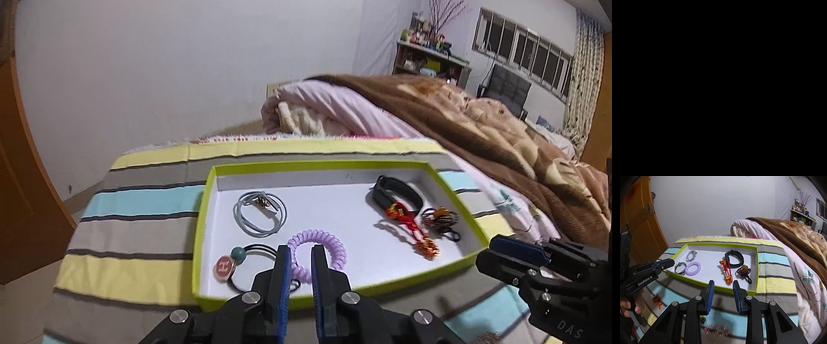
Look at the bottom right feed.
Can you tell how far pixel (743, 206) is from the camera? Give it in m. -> Estimated at 1.05 metres.
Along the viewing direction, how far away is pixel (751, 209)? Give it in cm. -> Roughly 111 centimetres from the viewpoint.
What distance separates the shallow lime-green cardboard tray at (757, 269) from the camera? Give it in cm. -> Maybe 18 centimetres.
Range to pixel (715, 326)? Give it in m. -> 0.12 metres from the camera.
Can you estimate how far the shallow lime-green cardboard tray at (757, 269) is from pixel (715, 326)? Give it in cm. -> They're about 16 centimetres apart.
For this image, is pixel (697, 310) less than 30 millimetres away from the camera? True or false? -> False
